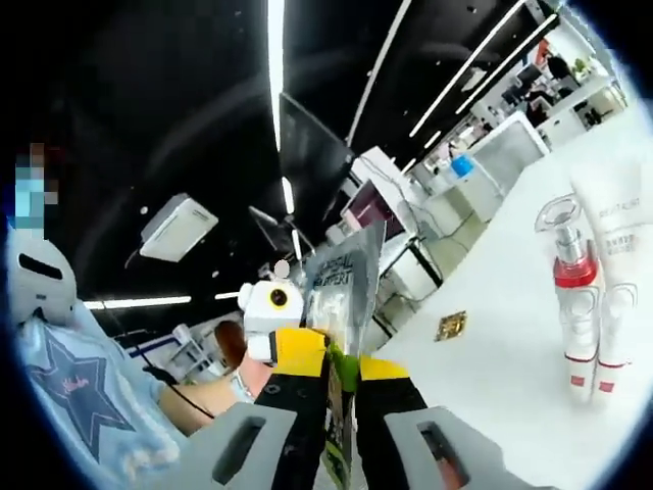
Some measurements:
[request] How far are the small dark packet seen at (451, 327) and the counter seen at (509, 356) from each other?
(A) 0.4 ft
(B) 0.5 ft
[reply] B
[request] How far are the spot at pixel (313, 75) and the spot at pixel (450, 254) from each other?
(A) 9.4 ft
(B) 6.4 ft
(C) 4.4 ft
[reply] A
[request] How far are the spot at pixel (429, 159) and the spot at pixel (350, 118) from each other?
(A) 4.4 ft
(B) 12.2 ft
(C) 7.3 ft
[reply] C
